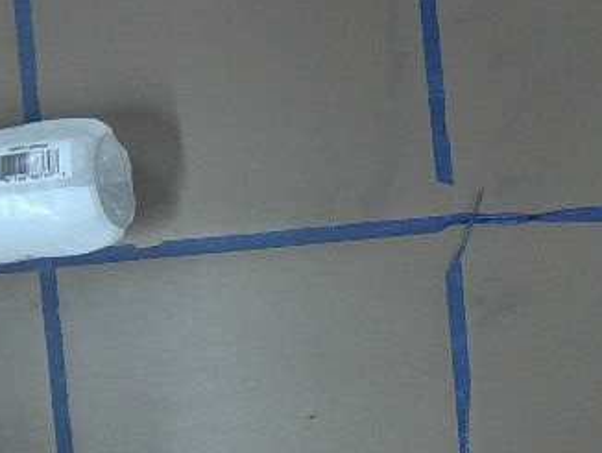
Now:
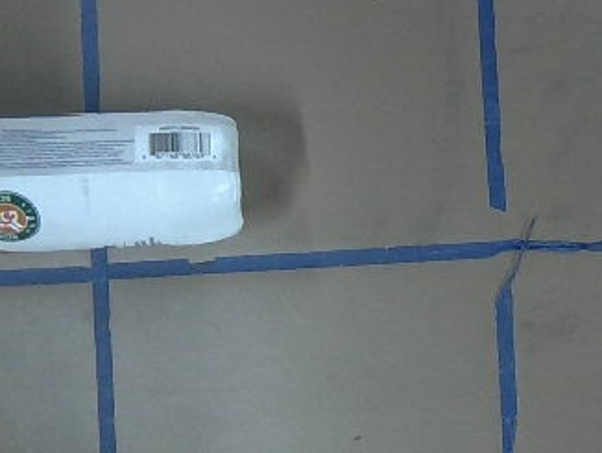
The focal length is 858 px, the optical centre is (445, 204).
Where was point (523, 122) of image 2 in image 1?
[468, 94]
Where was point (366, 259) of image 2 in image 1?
[314, 238]
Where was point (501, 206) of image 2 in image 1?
[448, 179]
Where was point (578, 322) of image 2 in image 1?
[530, 294]
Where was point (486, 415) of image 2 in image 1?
[440, 389]
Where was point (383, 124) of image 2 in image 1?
[326, 101]
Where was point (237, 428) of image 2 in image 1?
[191, 410]
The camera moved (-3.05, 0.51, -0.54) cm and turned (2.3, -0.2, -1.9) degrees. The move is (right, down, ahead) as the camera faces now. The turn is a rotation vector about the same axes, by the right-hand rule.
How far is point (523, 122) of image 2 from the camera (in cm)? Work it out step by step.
Match in image 1: (468, 94)
Lens distortion: small
With the camera's turn undone = (468, 94) rotated by (-2.3, 0.2, 1.9) degrees = (474, 130)
Disparity in x = 474 - 523 = -49 px
Pixels from centre = 474 - 445 = 29 px
Depth = (focal length × move right - pixels from centre × move ahead) / disparity = (858 × (-3.05) - 29 × (-0.54)) / (-49) = (-2616.9 - (-15.66)) / (-49) = -2601.24 / (-49) = 53.1 cm
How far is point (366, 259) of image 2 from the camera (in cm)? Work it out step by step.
Match in image 1: (314, 238)
Lens distortion: small
With the camera's turn undone = (314, 238) rotated by (-2.3, 0.2, 1.9) degrees = (315, 268)
Disparity in x = 315 - 366 = -51 px
Pixels from centre = 315 - 445 = -130 px
Depth = (focal length × move right - pixels from centre × move ahead) / disparity = (858 × (-3.05) - (-130) × (-0.54)) / (-51) = (-2616.9 - 70.2) / (-51) = -2687.1 / (-51) = 52.7 cm
